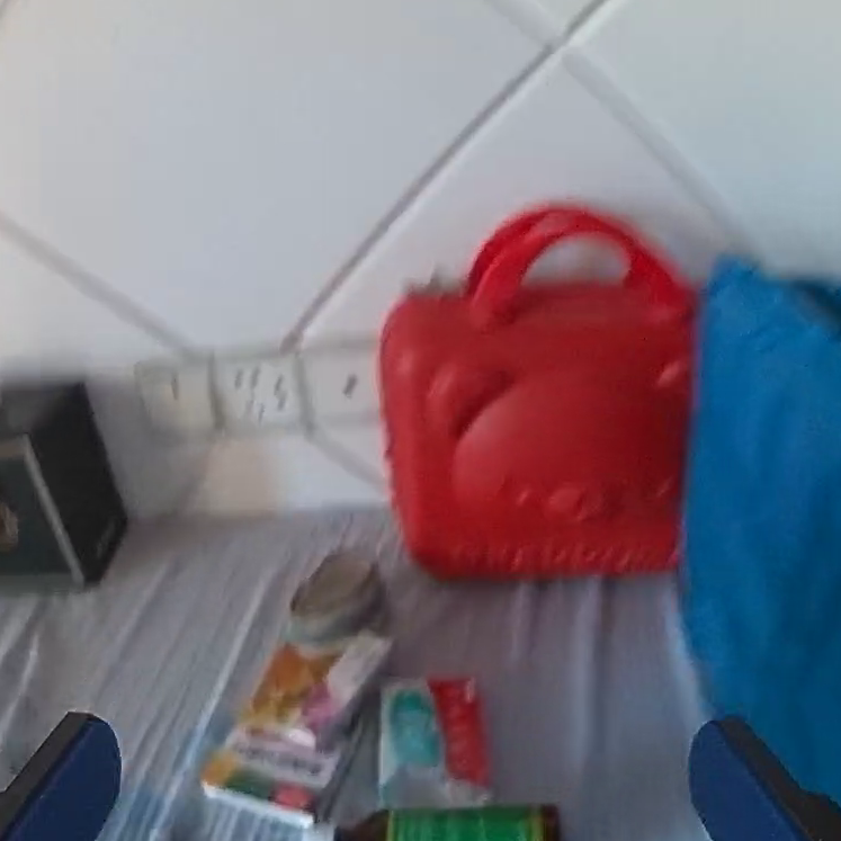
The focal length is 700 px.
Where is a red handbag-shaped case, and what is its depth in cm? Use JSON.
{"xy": [534, 411], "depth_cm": 46.9}
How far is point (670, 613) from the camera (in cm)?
53.6
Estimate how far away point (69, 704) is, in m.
0.511
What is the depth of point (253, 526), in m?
0.697
